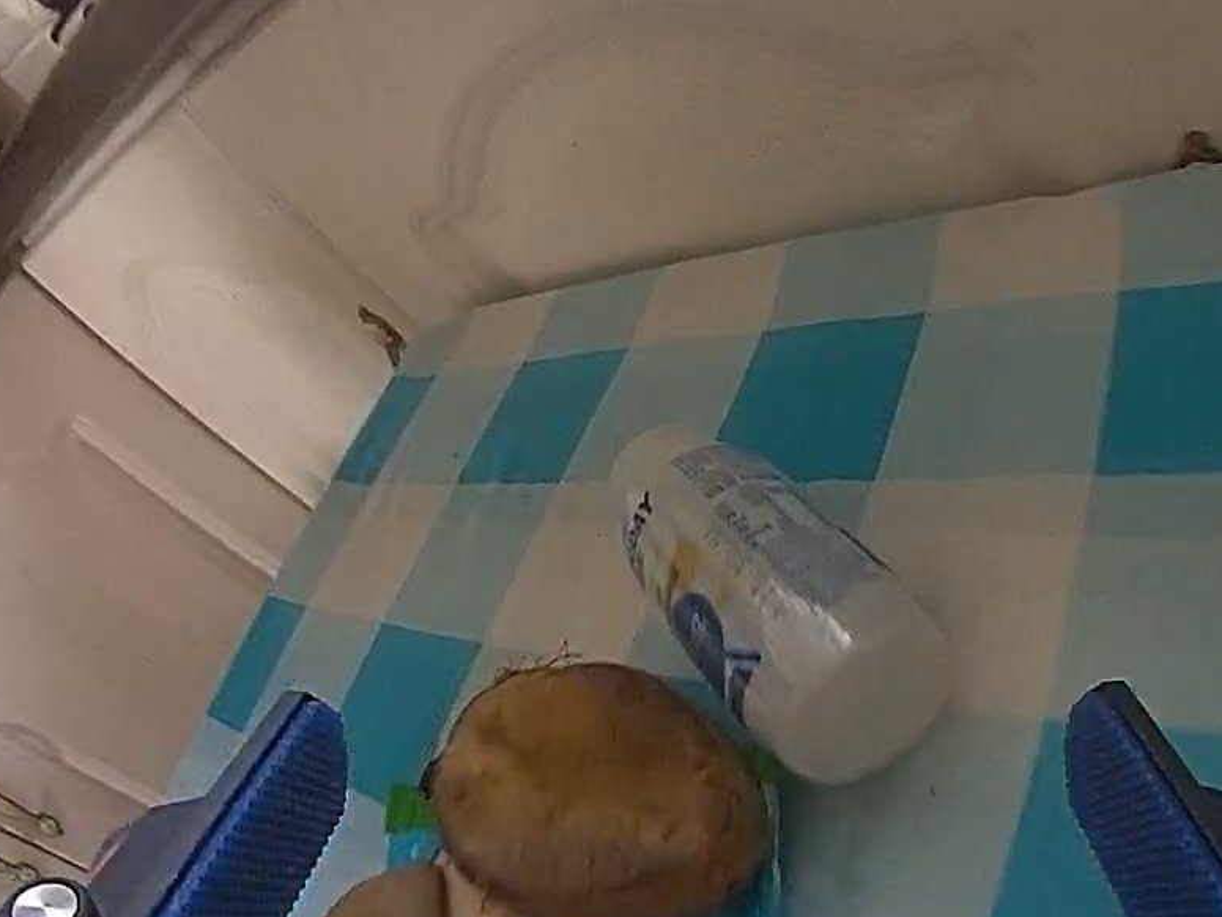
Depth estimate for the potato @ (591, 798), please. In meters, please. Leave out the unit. 0.185
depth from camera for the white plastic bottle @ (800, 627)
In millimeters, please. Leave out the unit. 169
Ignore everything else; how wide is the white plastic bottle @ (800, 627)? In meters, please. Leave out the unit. 0.038
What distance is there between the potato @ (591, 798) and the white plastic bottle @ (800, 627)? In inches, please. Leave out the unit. 2.3
